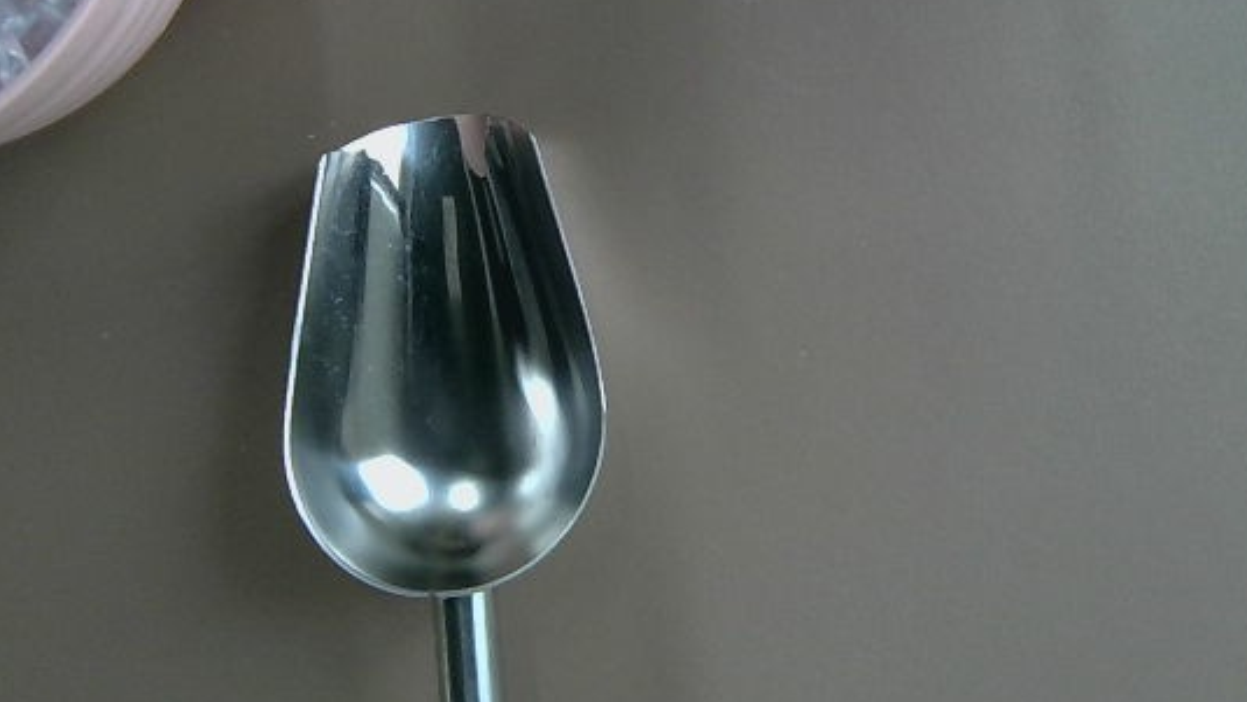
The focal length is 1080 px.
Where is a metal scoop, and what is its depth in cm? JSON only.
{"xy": [444, 395], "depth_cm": 33.8}
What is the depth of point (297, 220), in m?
0.361
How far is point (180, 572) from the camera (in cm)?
36.7
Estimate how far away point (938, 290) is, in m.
0.341
